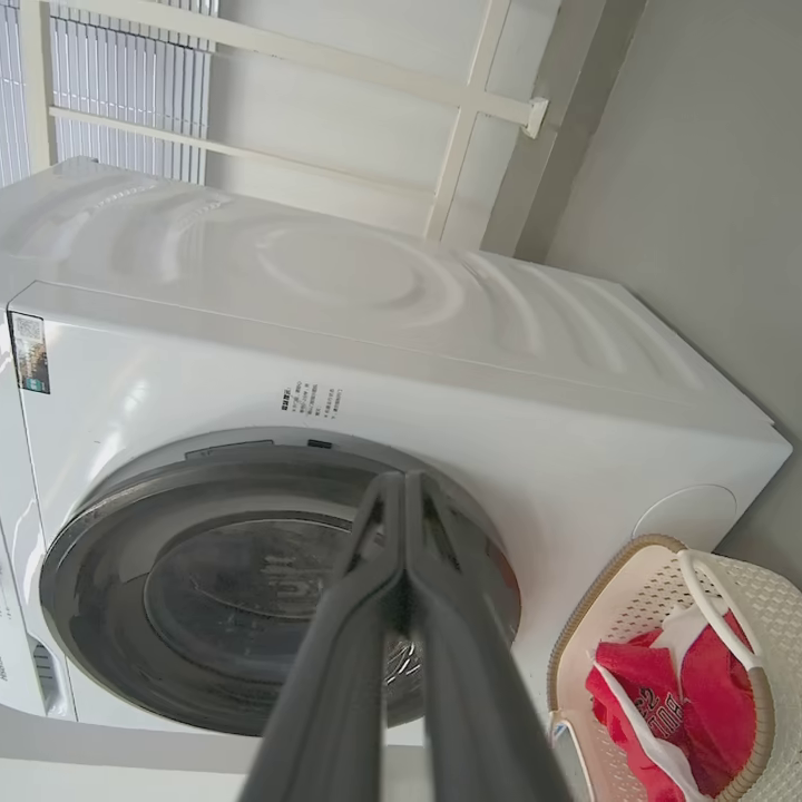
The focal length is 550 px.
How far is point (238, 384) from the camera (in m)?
0.447
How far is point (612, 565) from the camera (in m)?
0.582
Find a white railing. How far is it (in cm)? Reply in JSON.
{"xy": [236, 35], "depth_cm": 107.9}
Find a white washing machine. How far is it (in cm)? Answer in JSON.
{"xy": [167, 352], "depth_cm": 42.8}
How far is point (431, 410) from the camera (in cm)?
46.5
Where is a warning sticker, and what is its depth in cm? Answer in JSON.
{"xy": [311, 399], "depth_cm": 45.7}
